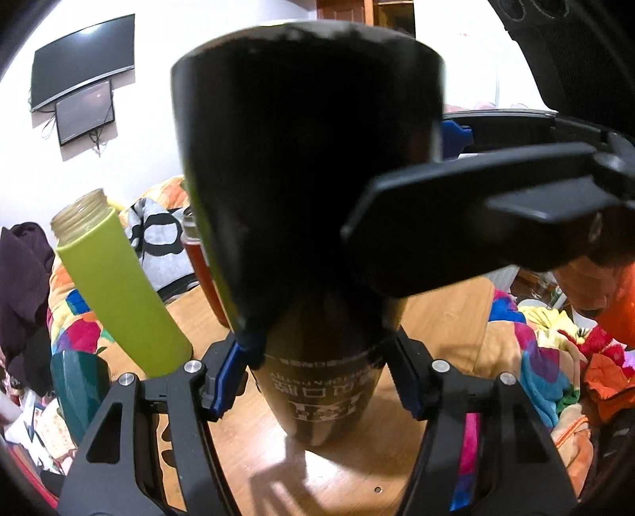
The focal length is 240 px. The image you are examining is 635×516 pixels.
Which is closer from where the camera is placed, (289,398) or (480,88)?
(289,398)

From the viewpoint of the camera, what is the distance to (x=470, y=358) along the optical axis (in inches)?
7.47

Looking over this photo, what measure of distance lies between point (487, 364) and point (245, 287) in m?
0.283

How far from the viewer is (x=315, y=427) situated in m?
0.104

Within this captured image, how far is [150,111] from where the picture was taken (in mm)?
1097

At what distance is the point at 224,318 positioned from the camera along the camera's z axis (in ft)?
0.803

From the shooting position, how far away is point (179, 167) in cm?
147.1

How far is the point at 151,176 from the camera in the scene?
4.339 feet

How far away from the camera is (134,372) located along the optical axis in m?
0.190

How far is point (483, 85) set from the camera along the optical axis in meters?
0.819

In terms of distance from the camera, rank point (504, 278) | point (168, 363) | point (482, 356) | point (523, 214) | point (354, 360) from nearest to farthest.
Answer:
point (523, 214)
point (354, 360)
point (168, 363)
point (482, 356)
point (504, 278)

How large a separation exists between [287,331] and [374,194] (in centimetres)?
4.2

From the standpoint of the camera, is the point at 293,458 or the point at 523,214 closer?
the point at 523,214

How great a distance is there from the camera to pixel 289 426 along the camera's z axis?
11.5 centimetres

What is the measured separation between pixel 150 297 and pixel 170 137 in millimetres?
1674

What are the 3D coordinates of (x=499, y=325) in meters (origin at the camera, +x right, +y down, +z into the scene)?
(0.249, 0.094, 0.256)

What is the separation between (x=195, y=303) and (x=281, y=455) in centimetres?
21.4

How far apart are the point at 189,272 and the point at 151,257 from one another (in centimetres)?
9.5

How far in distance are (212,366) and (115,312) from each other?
0.432ft

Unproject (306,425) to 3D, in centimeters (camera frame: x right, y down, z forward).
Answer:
(-0.6, 8.7, 10.3)

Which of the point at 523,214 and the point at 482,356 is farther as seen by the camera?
the point at 482,356

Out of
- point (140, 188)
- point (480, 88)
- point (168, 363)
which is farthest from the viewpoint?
point (140, 188)

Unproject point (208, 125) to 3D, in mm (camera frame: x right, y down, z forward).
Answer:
(-19, -23, 35)
